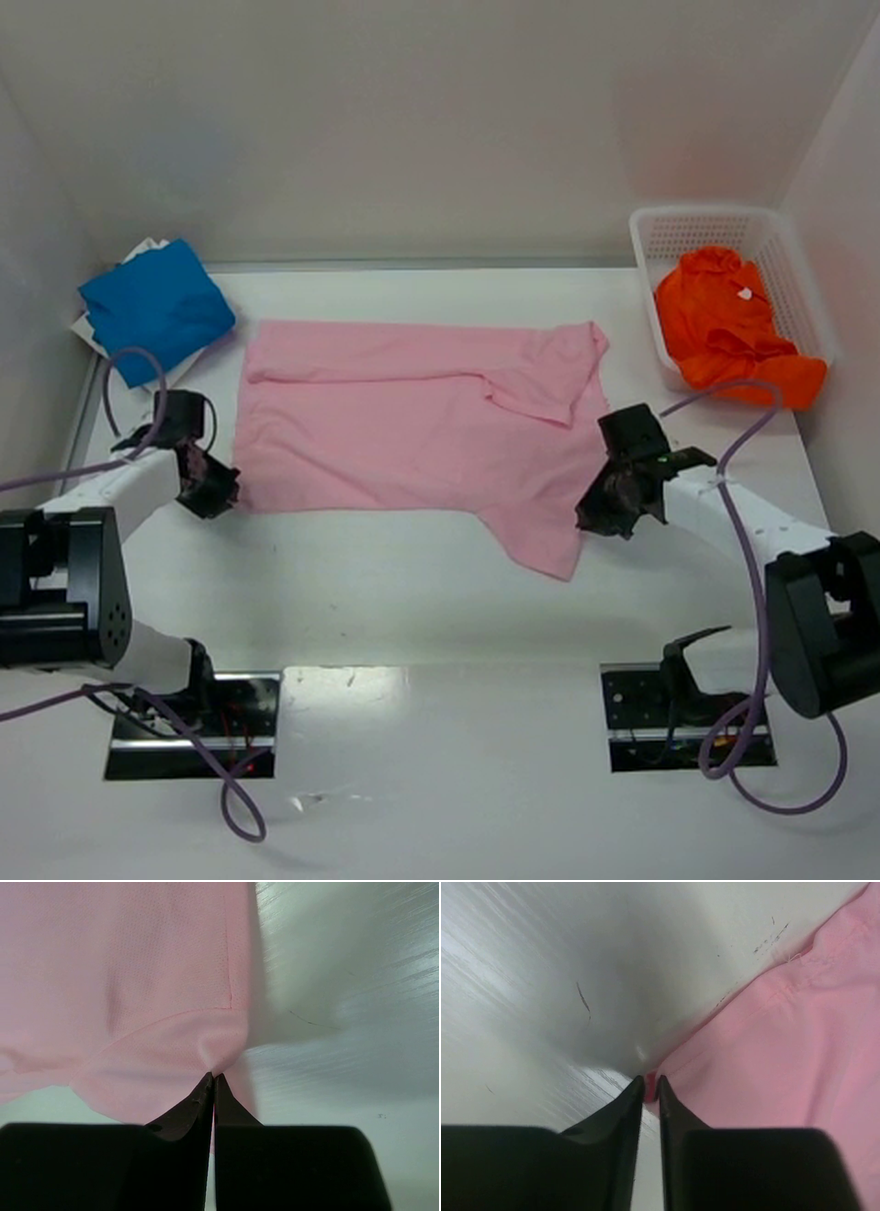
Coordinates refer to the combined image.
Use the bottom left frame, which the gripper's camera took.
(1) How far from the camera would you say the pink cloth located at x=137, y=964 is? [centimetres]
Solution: 14.4
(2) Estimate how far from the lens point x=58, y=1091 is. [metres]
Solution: 0.250
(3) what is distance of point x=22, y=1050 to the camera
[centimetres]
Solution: 21.8
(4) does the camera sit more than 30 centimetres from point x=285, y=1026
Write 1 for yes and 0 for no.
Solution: 0
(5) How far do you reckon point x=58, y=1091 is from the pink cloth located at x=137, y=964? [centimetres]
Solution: 17.5
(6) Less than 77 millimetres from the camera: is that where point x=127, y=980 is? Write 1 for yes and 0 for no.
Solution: 0
